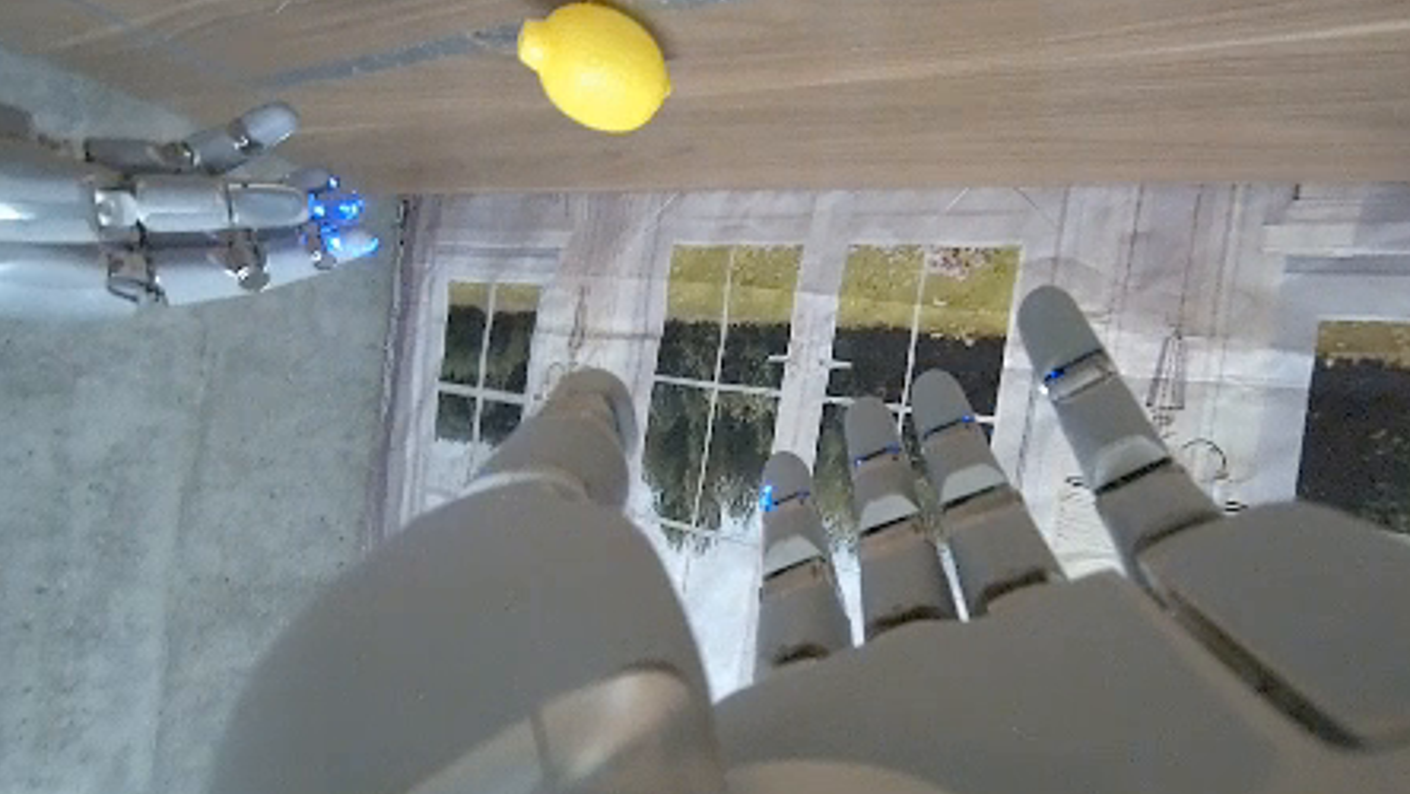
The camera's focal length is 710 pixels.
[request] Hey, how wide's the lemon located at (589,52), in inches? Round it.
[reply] Around 3 inches
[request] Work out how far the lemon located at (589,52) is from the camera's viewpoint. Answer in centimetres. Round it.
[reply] Around 41 centimetres
